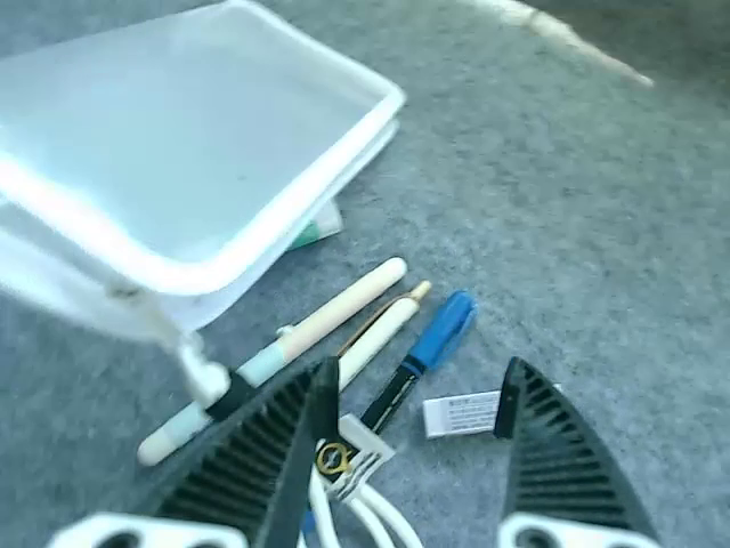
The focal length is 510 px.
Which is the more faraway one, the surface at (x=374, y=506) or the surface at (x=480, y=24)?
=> The surface at (x=480, y=24).
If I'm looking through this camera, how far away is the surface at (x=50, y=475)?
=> 21.7 centimeters.
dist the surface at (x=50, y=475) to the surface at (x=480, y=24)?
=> 34.6 centimeters.
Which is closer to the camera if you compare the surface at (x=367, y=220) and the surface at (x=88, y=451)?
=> The surface at (x=88, y=451).
